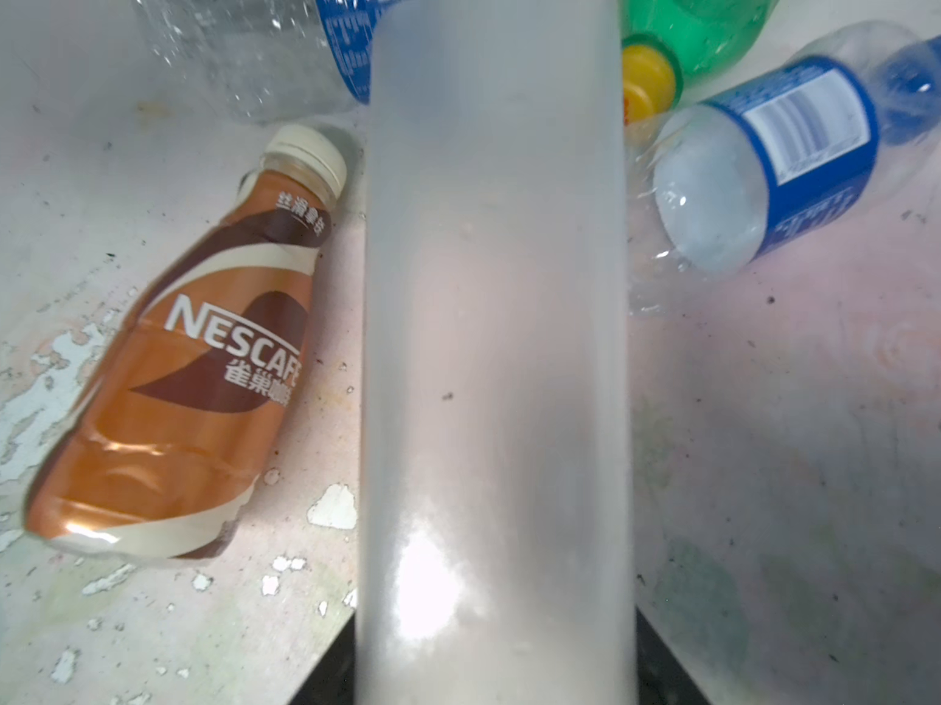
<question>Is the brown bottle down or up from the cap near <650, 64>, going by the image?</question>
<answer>down</answer>
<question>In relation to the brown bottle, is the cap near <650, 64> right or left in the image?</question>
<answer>right</answer>
